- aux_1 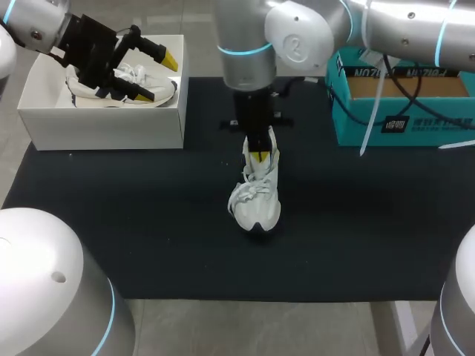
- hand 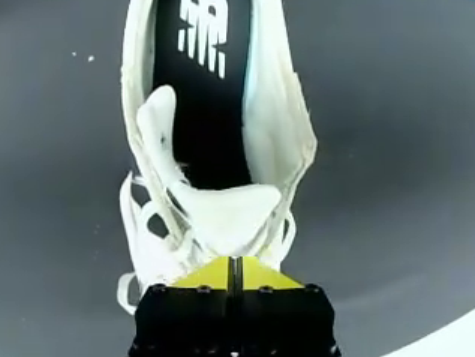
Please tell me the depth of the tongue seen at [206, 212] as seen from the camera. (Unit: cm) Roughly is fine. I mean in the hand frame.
12 cm
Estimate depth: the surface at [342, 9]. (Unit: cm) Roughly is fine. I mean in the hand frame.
22 cm
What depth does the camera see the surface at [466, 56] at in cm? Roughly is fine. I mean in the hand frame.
24 cm
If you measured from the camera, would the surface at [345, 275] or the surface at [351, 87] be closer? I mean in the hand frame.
the surface at [351, 87]
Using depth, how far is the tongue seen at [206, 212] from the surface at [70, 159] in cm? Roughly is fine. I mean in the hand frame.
15 cm
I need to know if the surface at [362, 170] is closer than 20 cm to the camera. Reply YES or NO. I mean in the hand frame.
NO
